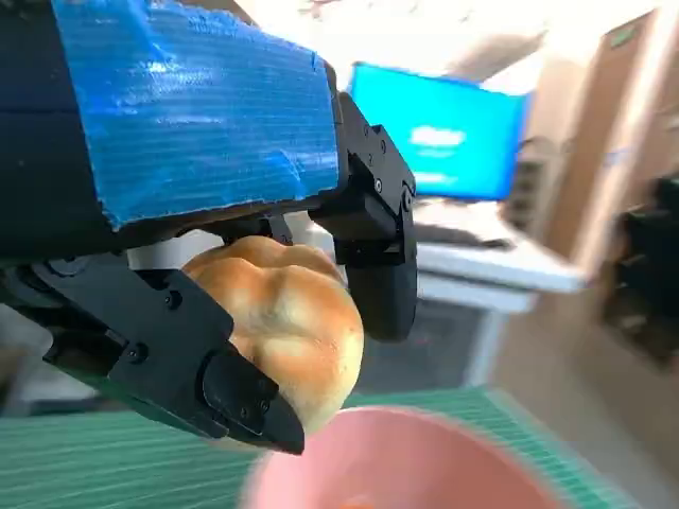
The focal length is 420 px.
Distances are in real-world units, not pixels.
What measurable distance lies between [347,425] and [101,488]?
19.7cm

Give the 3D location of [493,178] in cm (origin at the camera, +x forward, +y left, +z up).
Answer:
(133.0, -49.9, 25.2)

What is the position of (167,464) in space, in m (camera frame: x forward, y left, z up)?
(0.351, 0.146, -0.177)

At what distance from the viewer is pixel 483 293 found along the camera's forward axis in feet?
3.771

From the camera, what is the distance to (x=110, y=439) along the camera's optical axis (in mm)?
368

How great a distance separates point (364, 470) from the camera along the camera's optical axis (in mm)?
319

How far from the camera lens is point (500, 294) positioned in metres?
1.150

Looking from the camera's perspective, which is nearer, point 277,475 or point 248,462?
point 277,475

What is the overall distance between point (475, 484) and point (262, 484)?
156 mm

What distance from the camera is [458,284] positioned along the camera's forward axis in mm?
1144

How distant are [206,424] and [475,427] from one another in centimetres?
46.7

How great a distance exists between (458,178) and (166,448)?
1159 mm

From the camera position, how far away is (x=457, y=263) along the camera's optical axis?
3.649 feet

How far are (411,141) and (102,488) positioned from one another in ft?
3.726

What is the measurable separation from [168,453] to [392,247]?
0.320 metres

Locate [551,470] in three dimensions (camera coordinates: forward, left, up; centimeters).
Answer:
(42.9, -22.2, -22.2)

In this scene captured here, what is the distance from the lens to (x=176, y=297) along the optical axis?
0.274 ft

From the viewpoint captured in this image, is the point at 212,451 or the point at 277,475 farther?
the point at 212,451

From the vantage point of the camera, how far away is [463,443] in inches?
12.58

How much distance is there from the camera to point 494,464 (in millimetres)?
303
